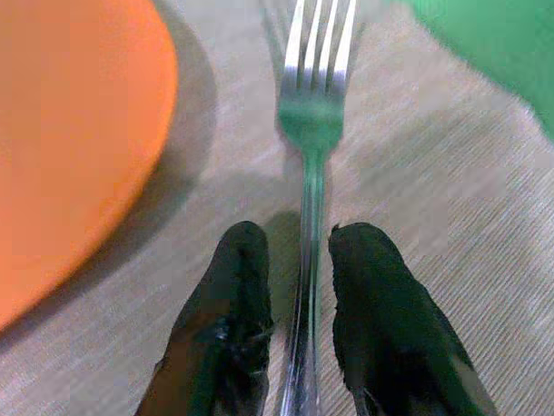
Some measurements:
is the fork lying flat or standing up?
Lying flat

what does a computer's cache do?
It keeps recently or often used data somewhere fast so it can be fetched again quickly.

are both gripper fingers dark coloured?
Yes, both look black

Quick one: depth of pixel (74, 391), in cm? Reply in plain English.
It's 9.7 centimetres away.

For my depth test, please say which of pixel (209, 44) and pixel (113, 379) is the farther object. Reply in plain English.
Pixel (209, 44) is the more distant one.

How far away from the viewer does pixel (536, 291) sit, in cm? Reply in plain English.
The depth is 12.5 centimetres.

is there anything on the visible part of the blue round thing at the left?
The round thing at the left is orange, not blue, and the visible part looks empty.

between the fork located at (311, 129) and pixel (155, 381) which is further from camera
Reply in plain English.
The fork located at (311, 129) lies farther out.

